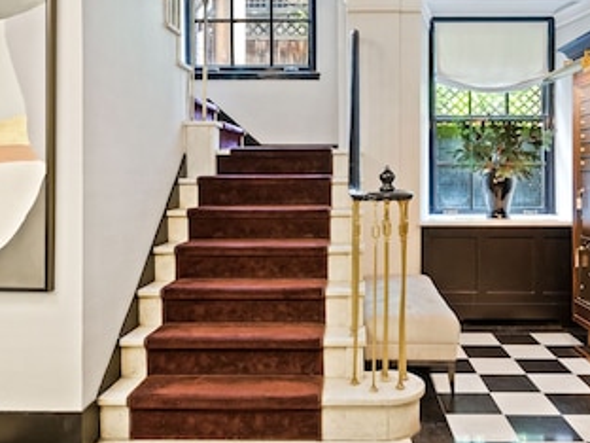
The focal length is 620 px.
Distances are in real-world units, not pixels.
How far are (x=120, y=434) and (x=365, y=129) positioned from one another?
112 inches

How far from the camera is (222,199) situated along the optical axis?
4246mm

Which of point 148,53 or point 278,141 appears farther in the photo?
point 278,141

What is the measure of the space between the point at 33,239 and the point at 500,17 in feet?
14.6

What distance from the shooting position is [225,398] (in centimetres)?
289

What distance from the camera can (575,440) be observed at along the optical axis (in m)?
2.80

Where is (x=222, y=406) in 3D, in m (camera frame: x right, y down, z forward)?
(-0.32, 0.82, 2.90)

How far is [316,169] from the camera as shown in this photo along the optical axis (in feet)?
15.4

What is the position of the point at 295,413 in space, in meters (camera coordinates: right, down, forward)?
(0.01, 0.86, 2.88)

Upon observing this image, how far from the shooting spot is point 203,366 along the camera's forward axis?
10.4 feet

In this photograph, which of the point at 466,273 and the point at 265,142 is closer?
the point at 466,273

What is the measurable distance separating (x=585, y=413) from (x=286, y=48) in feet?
14.1

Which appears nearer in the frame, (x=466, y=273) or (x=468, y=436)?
(x=468, y=436)

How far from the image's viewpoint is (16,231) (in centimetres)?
275

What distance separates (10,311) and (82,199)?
57 centimetres

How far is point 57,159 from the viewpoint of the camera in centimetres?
274

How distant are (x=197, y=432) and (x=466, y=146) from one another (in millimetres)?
3419

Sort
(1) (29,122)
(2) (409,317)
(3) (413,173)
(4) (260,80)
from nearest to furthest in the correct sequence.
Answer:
(1) (29,122), (2) (409,317), (3) (413,173), (4) (260,80)

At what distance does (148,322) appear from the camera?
343 centimetres

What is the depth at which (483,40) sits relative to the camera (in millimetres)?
5436

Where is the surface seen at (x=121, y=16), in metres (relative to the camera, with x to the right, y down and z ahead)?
(-0.87, -1.05, 3.12)

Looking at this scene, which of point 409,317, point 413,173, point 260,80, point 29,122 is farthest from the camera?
point 260,80

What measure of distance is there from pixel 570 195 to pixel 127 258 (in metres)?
3.80
